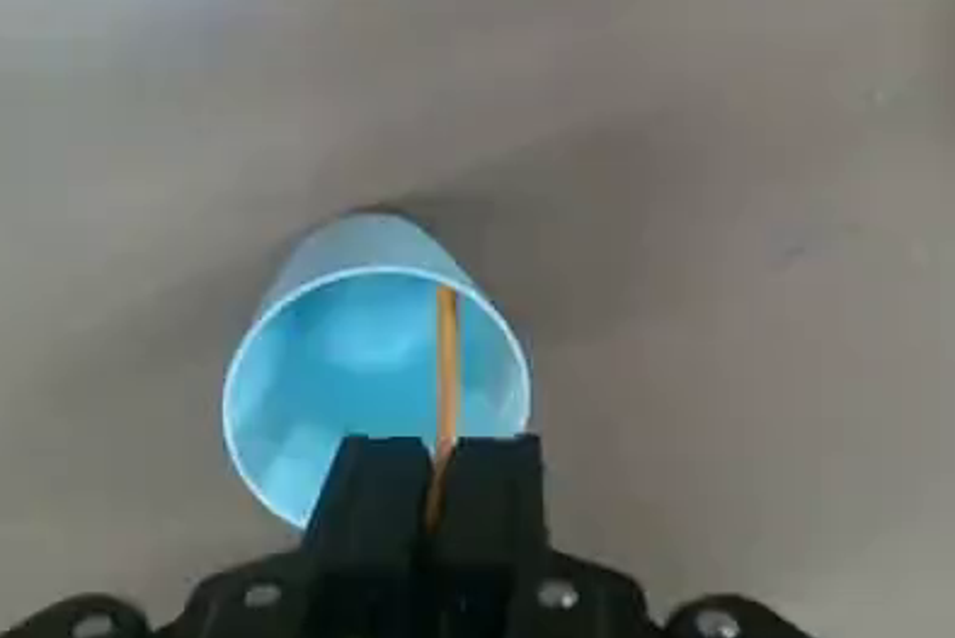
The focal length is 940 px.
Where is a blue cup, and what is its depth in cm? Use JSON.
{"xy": [335, 355], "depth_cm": 30.9}
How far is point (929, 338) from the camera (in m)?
0.35
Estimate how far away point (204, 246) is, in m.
0.30
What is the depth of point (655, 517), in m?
0.35
